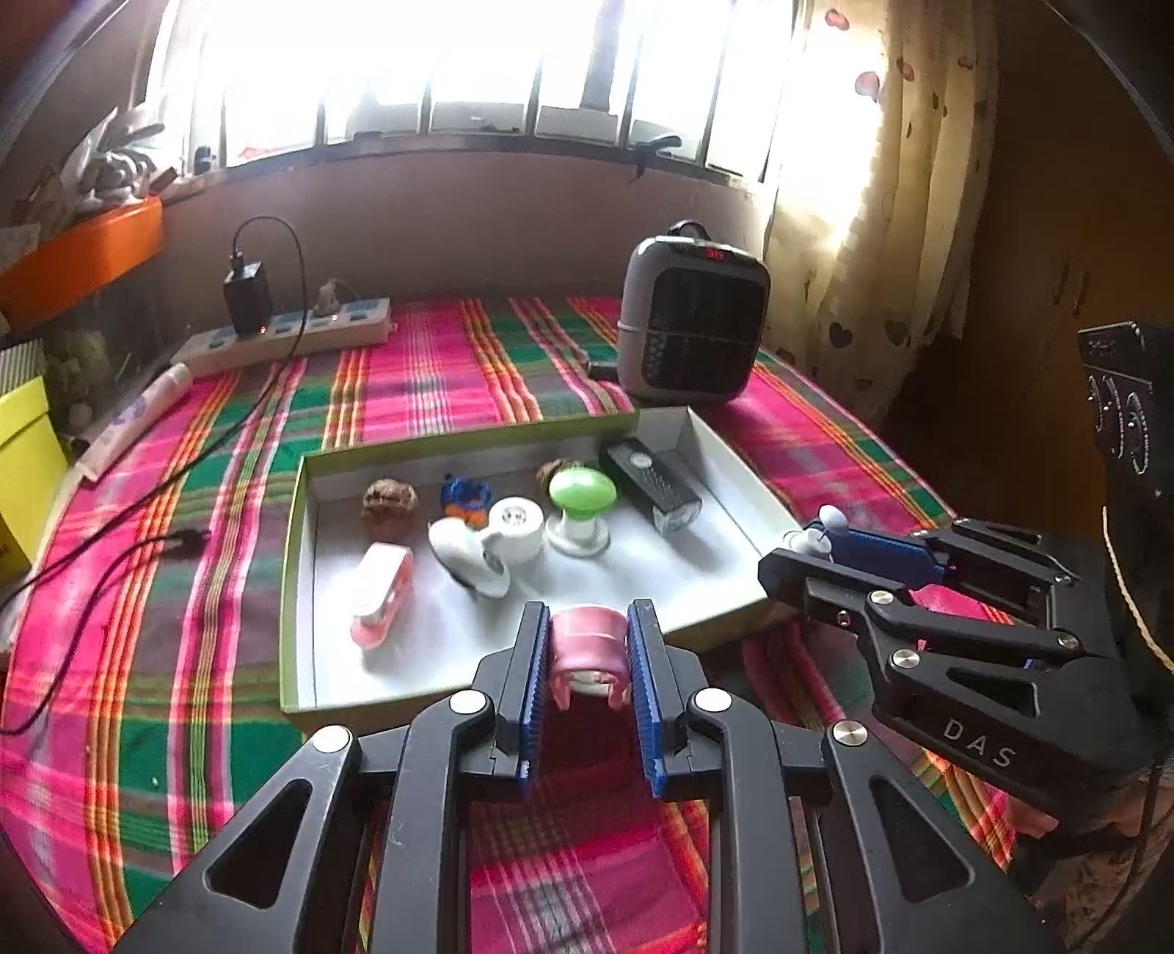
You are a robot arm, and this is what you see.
Query: Edge to edge, how wide is the black bike light? I need it in centimeters. A rough figure will do. Reply in plain English.
Result: Roughly 3 cm.
Query: Which of the two, the power strip or the pink toy bus, is further from the camera? Reply in plain English.
Result: The power strip, I'd say.
Query: Compute the depth of the green mushroom lamp in camera coordinates. I need it in centimeters. A rough figure will do. Reply in plain English.
Result: The camera is 21 cm from the green mushroom lamp.
Query: Of the grey heater and the black bike light, which has the smaller depth? Reply in plain English.
Result: The black bike light, by the look of it.
